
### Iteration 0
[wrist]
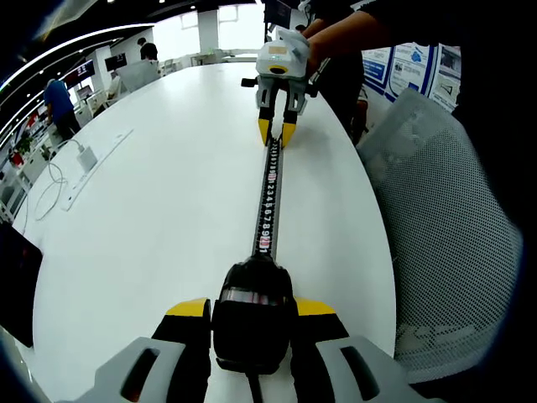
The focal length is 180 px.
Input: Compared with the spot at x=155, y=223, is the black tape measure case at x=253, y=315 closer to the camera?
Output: Yes
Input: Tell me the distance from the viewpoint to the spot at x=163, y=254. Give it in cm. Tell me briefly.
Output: 18.1 cm from the camera.
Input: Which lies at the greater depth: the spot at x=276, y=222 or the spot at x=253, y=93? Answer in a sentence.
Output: I'd go with the spot at x=253, y=93.

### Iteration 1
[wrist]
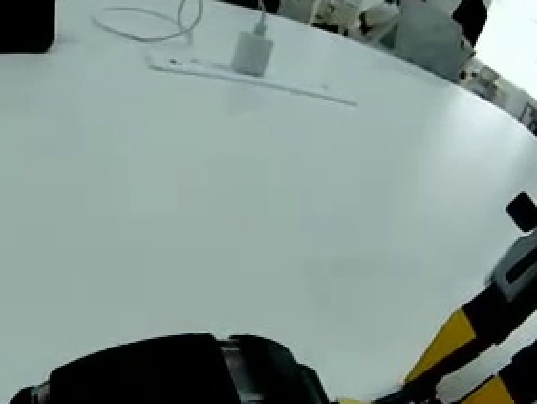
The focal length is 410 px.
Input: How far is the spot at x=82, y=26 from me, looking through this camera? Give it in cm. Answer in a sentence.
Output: It's roughly 48.2 cm from the lens.
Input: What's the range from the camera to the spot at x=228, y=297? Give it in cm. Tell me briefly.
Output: Approximately 20.2 cm.
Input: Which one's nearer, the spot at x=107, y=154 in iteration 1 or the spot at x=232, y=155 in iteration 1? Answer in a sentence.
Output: The spot at x=107, y=154 in iteration 1 is nearer the lens.
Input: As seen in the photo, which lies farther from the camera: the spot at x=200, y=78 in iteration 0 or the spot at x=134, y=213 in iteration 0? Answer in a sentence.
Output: The spot at x=200, y=78 in iteration 0 is the farther one.
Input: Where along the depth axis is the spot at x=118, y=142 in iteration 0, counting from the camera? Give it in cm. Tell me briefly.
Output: Roughly 34.3 cm.
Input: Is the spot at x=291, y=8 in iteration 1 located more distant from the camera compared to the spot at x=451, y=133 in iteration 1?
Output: Yes
